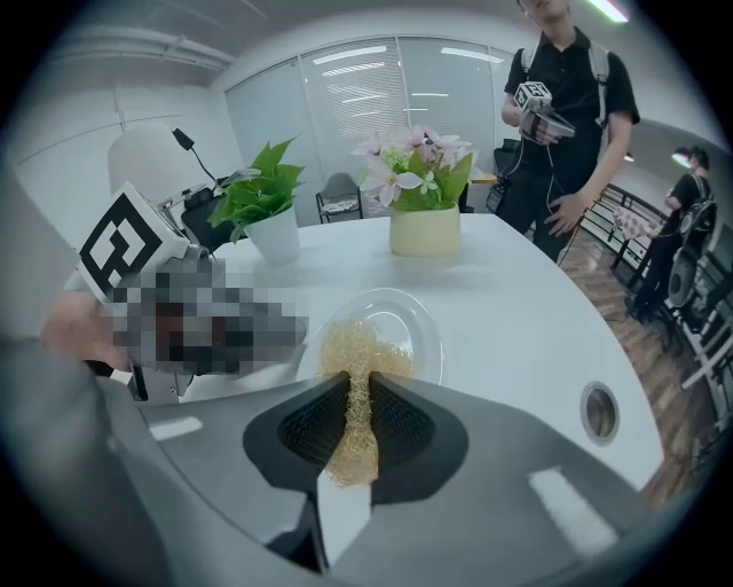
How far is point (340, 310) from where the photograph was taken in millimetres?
212

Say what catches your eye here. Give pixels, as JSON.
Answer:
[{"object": "tan mesh scrubber", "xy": [352, 366]}]

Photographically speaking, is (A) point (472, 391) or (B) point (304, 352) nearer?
(A) point (472, 391)

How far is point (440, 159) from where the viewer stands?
189 mm

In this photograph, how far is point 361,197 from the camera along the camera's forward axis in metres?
1.89

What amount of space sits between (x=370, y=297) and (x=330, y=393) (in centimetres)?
15.0

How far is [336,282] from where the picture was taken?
0.837 ft

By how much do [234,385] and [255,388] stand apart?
3.2cm

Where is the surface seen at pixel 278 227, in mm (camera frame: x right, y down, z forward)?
(-147, -106, 269)

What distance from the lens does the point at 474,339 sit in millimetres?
156

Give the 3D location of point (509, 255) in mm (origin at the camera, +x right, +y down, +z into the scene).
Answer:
(253, -61, 250)

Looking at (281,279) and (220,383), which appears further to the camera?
(281,279)

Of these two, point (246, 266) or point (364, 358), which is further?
point (246, 266)

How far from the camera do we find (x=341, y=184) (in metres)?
1.83

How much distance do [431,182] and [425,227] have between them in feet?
0.22

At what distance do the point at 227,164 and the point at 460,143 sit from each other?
2.82 meters

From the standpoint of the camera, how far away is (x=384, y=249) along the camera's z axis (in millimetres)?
309

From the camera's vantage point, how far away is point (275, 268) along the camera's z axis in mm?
312
